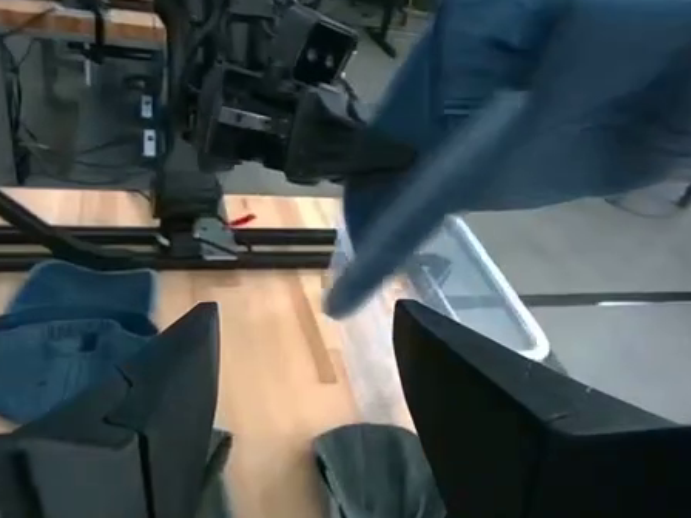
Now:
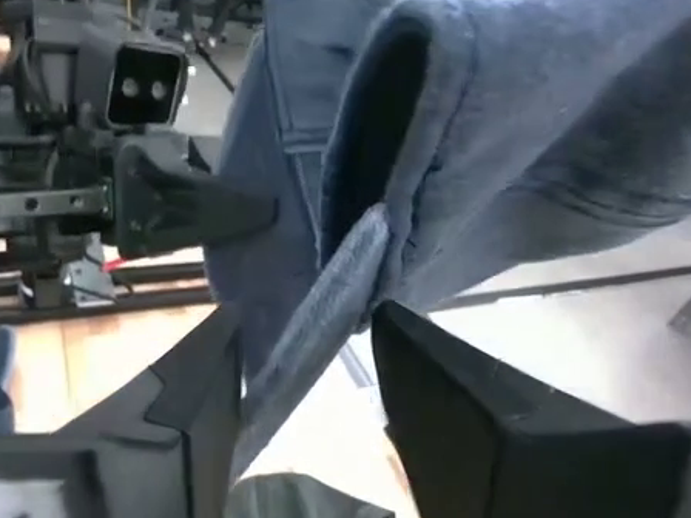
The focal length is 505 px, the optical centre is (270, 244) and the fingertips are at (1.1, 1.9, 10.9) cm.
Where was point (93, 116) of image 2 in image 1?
[282, 70]
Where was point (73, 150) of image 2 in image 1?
[258, 94]
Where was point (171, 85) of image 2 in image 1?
[339, 59]
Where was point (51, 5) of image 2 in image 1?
out of view
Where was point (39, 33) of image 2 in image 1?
[233, 6]
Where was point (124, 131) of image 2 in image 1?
[301, 85]
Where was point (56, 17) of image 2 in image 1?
out of view
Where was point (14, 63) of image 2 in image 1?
[210, 28]
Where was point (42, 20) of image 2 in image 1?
out of view
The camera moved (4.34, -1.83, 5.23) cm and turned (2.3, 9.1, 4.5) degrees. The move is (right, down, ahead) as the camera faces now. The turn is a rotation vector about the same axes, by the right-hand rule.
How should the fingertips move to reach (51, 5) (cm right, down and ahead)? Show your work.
Same point in image 1: out of view, so can't triangulate
Depth ≈ 28.2 cm
Right of the camera ≈ -12.3 cm
Down from the camera ≈ -13.5 cm
Offset = (right, down, depth) - fingertips = (-12.3, -13.5, 28.2) - (1.1, 1.9, 10.9) = (-13.4, -15.4, 17.3) cm
Between the fingers? no
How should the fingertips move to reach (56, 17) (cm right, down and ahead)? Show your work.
Same point in image 1: out of view, so can't triangulate
Depth ≈ 28.2 cm
Right of the camera ≈ -12.1 cm
Down from the camera ≈ -12.8 cm
Offset = (right, down, depth) - fingertips = (-12.1, -12.8, 28.2) - (1.1, 1.9, 10.9) = (-13.2, -14.7, 17.3) cm
Between the fingers? no
